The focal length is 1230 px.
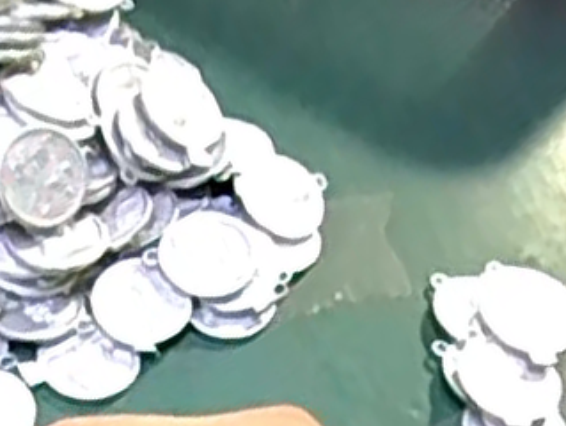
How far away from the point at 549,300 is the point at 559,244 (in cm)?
3.0

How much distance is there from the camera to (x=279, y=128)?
0.427 m

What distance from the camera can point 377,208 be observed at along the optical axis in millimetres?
411

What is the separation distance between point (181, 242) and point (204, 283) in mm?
15

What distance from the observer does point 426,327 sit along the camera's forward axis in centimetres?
37.9

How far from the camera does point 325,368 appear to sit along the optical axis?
364 millimetres

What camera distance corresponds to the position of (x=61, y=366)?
34.9 cm

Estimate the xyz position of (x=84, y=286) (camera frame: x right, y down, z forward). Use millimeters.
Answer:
(-59, 22, 363)

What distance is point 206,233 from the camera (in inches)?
14.91

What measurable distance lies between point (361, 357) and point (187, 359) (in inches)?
2.07

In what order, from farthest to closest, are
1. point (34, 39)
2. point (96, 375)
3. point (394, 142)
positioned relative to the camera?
point (394, 142) → point (34, 39) → point (96, 375)

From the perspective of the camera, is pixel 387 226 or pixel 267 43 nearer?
pixel 387 226

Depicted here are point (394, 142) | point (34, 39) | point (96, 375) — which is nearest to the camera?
point (96, 375)

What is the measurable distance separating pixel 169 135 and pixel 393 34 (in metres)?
0.122

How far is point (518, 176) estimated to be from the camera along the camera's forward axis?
17.06 inches

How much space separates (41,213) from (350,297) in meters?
0.098

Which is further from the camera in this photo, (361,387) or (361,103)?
(361,103)

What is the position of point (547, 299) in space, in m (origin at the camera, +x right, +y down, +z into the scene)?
(0.082, 0.027, 0.388)

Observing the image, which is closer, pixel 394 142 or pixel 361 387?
pixel 361 387

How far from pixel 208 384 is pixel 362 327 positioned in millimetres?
53

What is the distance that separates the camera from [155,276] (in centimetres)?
36.9

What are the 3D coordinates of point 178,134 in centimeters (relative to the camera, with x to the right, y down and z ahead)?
(-3.3, -2.5, 38.6)

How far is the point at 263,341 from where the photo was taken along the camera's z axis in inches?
14.38
